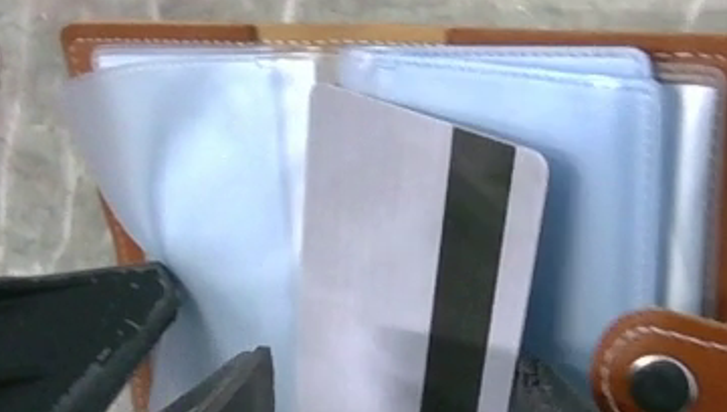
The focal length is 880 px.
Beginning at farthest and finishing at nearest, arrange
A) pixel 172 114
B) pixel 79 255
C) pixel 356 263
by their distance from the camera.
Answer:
pixel 79 255, pixel 172 114, pixel 356 263

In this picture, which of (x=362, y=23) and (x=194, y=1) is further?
(x=194, y=1)

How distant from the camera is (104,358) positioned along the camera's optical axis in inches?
7.40

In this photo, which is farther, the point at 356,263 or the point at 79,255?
the point at 79,255

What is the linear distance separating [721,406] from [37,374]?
133 millimetres

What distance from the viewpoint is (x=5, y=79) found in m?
0.243

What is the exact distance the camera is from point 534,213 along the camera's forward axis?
0.135 m

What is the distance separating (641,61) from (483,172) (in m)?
0.030

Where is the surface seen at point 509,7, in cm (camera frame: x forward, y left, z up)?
(14.8, -2.5, 3.3)

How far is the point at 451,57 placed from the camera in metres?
0.147

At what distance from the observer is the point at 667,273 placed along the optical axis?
129 mm

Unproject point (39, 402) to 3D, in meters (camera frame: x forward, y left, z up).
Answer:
(0.179, 0.065, -0.040)

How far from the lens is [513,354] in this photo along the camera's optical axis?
0.143 metres

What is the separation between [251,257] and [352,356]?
0.033m

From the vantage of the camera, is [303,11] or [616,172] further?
[303,11]

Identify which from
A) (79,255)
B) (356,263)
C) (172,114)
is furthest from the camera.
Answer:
(79,255)

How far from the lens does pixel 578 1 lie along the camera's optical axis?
140 millimetres

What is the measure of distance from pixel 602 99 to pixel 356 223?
2.12 inches

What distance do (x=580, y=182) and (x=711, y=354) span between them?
0.032 meters

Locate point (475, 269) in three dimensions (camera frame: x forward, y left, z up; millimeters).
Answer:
(145, -19, -11)

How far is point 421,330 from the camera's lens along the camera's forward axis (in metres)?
0.156

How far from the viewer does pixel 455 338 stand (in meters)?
0.151

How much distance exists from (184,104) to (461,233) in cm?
7.1
